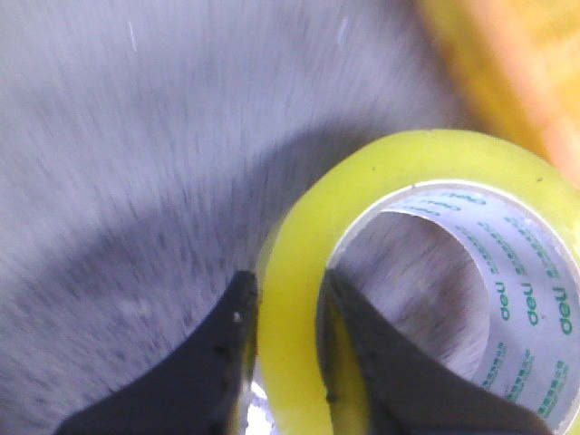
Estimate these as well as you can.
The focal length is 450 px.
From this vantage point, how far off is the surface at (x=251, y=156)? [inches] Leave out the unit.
7.7
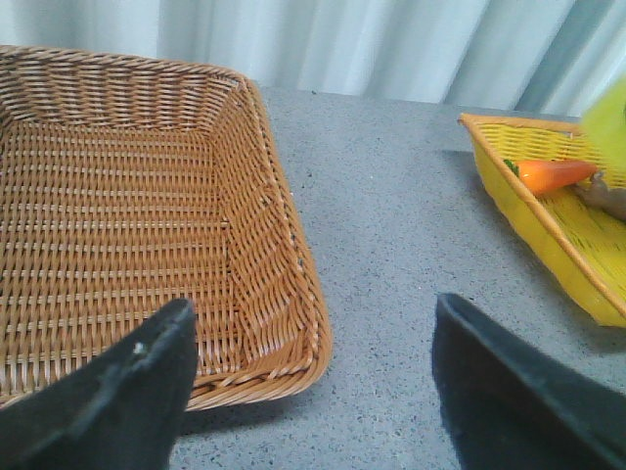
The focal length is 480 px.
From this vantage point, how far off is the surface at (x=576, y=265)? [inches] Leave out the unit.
15.1
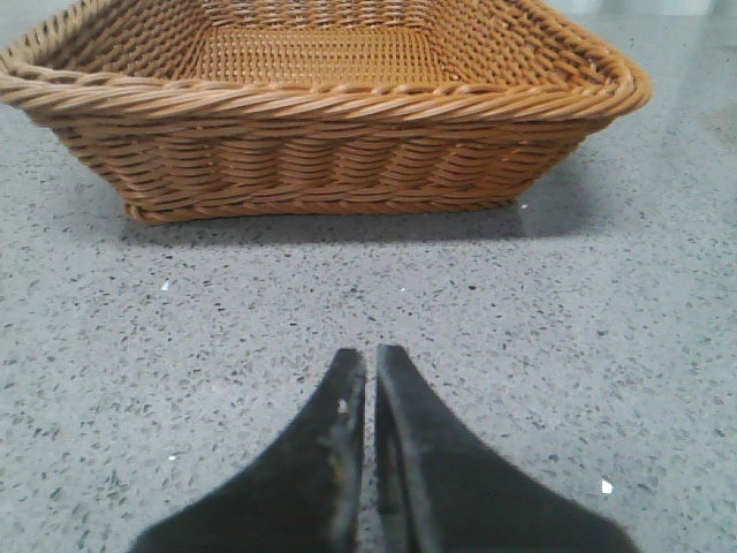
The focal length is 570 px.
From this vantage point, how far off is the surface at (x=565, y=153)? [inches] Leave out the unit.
9.0
